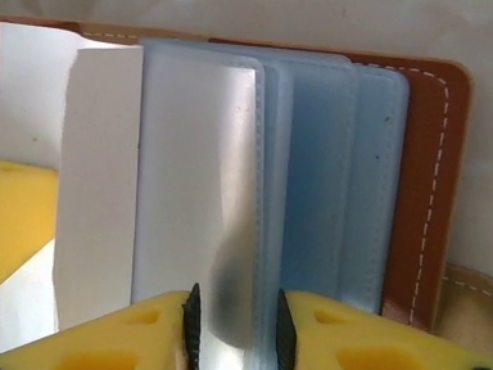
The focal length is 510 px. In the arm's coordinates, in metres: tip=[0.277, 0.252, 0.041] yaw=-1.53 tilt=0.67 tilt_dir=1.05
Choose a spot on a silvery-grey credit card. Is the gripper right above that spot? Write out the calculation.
Silvery-grey credit card: pixel (198, 172)
Where the gripper would land: (243, 312)
Error right in the image ≈ -0.011 m
Error up in the image ≈ 0.025 m
Image right, in the arm's axes = (cos(yaw), sin(yaw)) = (cos(-1.53), sin(-1.53)) = (0.041, -0.999)
Image up, in the arm's axes = (-sin(yaw), cos(yaw)) = (0.999, 0.041)
Move = error right * image right + error up * image up = -0.011 * (0.041, -0.999) + 0.025 * (0.999, 0.041) = (0.025, 0.012) m
New position = tip + move = (0.277, 0.252) + (0.025, 0.012) = (0.302, 0.264) m
Length of the move = sqrt(0.025^2 + 0.012^2) = 0.028 m
Lined up (within 0.02 m)? 0.028 >= 0.02, so no
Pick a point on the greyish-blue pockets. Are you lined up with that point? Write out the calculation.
Greyish-blue pockets: pixel (338, 159)
Where the gripper would land: (243, 312)
Error right in the image ≈ 0.012 m
Error up in the image ≈ 0.029 m
Image right, in the arm's axes = (cos(yaw), sin(yaw)) = (cos(-1.53), sin(-1.53)) = (0.041, -0.999)
Image up, in the arm's axes = (-sin(yaw), cos(yaw)) = (0.999, 0.041)
Move = error right * image right + error up * image up = 0.012 * (0.041, -0.999) + 0.029 * (0.999, 0.041) = (0.029, -0.011) m
New position = tip + move = (0.277, 0.252) + (0.029, -0.011) = (0.306, 0.241) m
Length of the move = sqrt(0.029^2 + (-0.011)^2) = 0.031 m
Lined up (within 0.02 m)? 0.031 >= 0.02, so no
